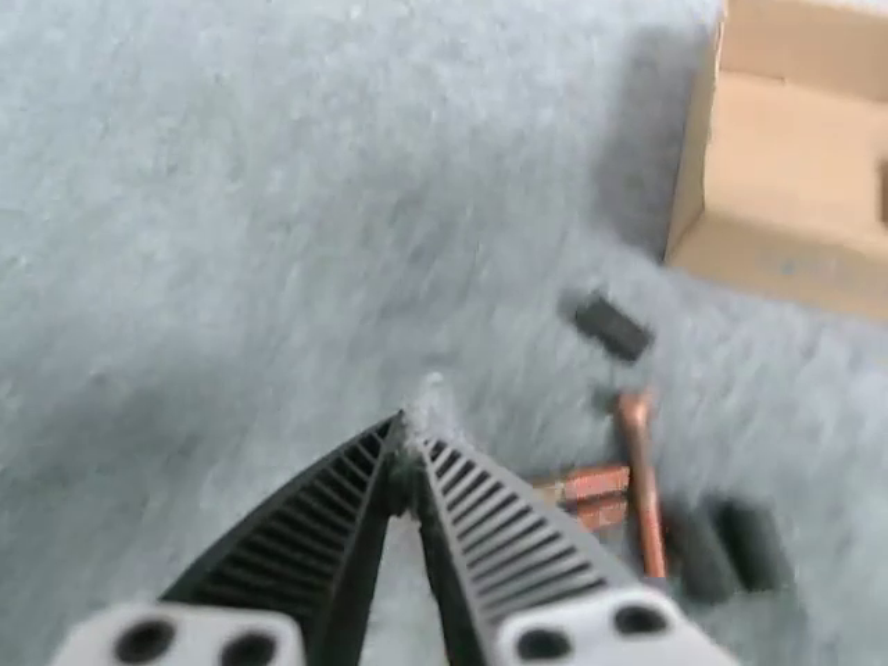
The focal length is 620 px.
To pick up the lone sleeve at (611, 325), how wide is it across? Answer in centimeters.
Probably around 1.6 centimeters.
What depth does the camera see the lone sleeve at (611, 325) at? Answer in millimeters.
Maybe 267 millimeters.
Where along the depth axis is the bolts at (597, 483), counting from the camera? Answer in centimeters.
It's 24.1 centimeters away.
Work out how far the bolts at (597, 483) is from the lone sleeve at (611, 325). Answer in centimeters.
About 6.7 centimeters apart.
